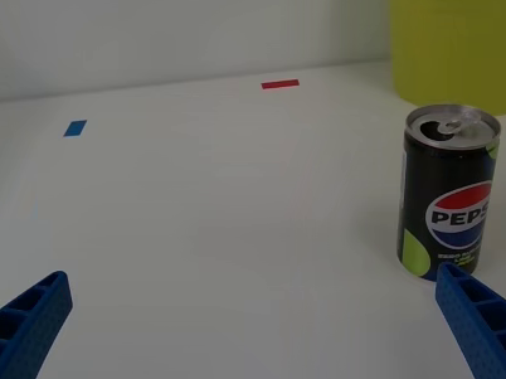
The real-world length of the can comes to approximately 110 mm.
